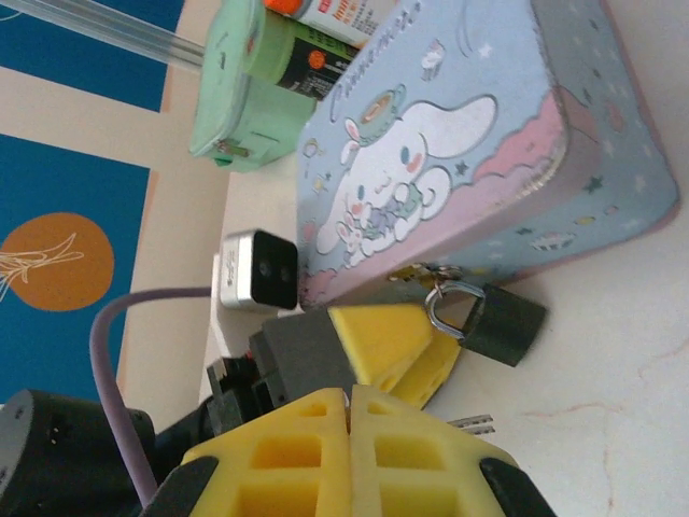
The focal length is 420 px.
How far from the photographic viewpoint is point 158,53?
765 mm

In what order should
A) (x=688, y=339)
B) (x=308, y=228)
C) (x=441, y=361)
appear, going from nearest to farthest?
(x=688, y=339), (x=441, y=361), (x=308, y=228)

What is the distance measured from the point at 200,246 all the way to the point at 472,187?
724mm

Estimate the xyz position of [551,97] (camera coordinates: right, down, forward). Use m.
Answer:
(0.061, -0.046, 0.121)

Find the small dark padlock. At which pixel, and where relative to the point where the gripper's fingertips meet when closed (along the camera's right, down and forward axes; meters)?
[504,325], offset (0.071, -0.003, 0.093)

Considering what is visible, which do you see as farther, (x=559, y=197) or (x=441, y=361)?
(x=441, y=361)

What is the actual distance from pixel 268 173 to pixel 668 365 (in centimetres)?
50.0

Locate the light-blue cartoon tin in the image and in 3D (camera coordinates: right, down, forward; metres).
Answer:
(474,140), at (0.046, -0.040, 0.145)

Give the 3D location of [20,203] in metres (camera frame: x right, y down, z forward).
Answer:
(-0.506, -0.085, 0.660)

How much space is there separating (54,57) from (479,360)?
820 mm

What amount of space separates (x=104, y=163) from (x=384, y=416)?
0.79m

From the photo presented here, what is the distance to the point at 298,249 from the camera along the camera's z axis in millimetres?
261

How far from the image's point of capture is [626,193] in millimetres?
138

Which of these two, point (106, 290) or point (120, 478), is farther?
point (106, 290)

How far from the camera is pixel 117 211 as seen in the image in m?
0.73

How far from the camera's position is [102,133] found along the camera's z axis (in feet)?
2.38

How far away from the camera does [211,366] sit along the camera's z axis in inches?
7.80

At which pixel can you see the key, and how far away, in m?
[474, 422], 0.214 m

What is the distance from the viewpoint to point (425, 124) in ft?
0.56

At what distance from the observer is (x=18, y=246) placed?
0.66 meters
